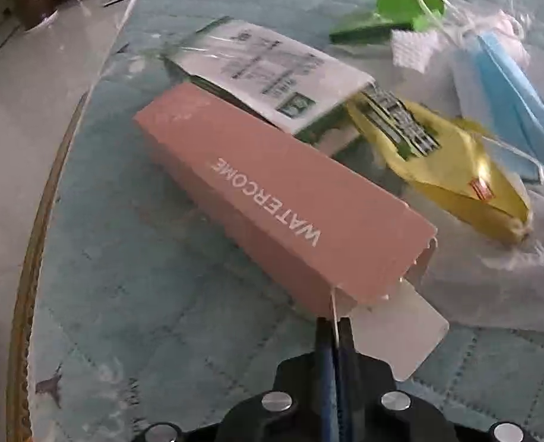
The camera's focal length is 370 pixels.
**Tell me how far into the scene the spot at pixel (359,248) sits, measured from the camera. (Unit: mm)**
113

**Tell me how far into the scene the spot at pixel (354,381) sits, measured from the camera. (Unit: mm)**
83

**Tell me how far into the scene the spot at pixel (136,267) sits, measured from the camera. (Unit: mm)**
174

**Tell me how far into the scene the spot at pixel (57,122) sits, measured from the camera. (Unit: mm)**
1146

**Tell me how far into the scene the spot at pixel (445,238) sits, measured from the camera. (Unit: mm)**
141

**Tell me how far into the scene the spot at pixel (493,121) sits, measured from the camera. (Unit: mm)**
167

